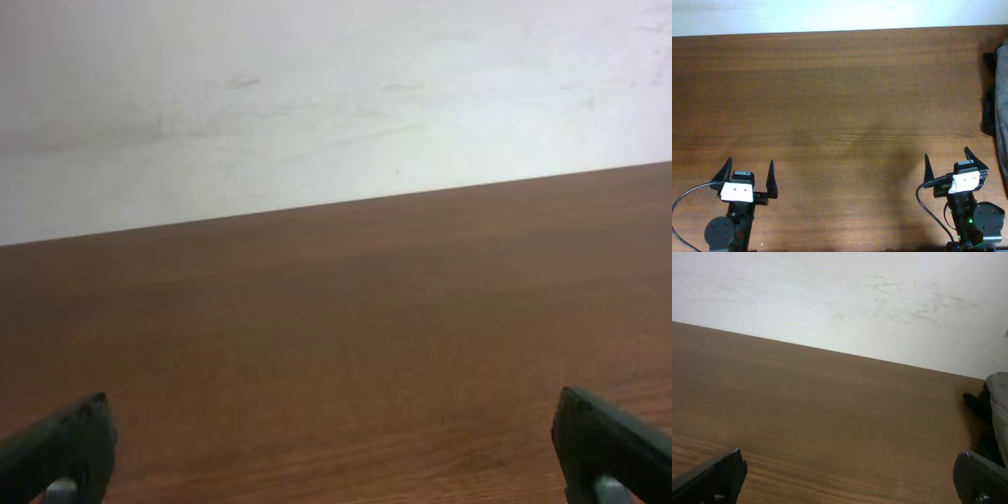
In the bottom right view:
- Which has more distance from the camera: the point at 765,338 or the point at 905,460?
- the point at 765,338
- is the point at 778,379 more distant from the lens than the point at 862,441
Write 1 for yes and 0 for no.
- 1
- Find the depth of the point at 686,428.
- 31.8 cm
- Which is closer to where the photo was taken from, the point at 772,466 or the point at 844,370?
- the point at 772,466
